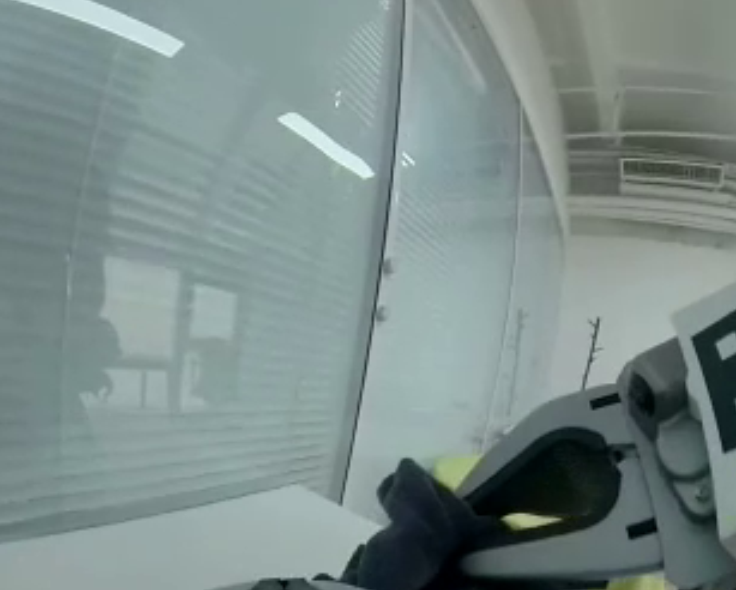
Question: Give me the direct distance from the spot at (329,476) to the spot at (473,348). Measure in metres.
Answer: around 0.763 m

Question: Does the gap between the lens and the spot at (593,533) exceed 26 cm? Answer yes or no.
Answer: no

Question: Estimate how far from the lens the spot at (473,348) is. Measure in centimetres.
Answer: around 125.1 cm

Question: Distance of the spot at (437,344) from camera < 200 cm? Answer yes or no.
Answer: yes

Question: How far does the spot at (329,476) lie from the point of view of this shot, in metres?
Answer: around 0.644 m

